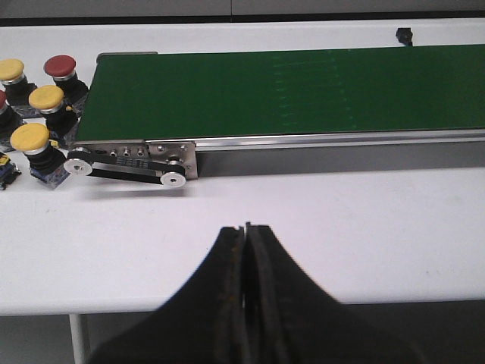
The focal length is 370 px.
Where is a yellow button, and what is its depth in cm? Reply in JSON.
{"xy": [31, 136], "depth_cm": 39.6}
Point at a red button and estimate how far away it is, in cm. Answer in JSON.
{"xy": [59, 66], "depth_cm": 46.6}
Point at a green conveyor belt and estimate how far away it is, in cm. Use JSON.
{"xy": [145, 96], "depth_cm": 44.0}
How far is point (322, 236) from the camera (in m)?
0.41
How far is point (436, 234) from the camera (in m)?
0.41
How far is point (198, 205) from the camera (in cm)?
43.1
